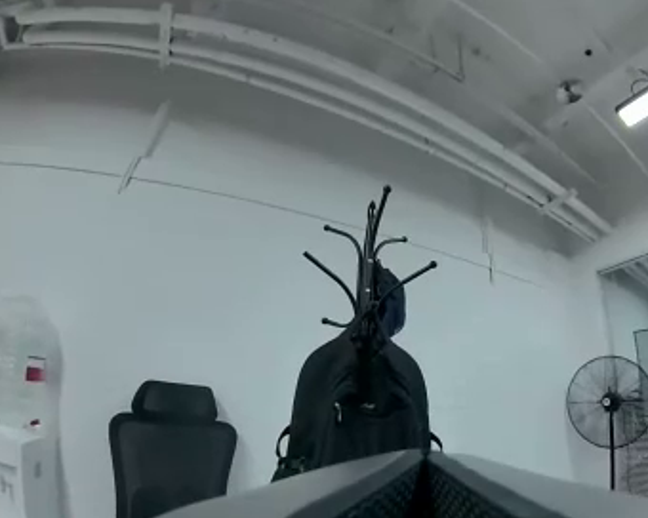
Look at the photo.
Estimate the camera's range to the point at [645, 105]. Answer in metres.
1.03 m
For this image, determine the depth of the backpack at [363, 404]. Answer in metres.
0.57 m
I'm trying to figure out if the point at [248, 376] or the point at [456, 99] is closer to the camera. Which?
the point at [248, 376]
